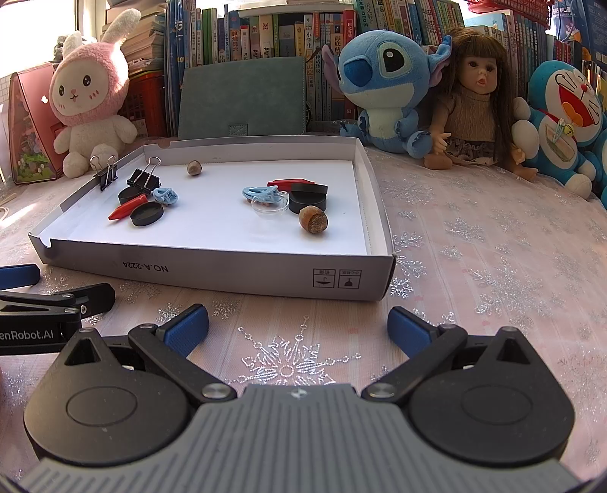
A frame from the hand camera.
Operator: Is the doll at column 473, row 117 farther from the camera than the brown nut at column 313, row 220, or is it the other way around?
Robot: The doll, it's more distant.
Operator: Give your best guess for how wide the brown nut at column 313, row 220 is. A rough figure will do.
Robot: Maybe 0.02 m.
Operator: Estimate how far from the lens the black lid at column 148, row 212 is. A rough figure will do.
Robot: The depth is 0.24 m.
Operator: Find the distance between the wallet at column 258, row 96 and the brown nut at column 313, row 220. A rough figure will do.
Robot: That's roughly 0.30 m.
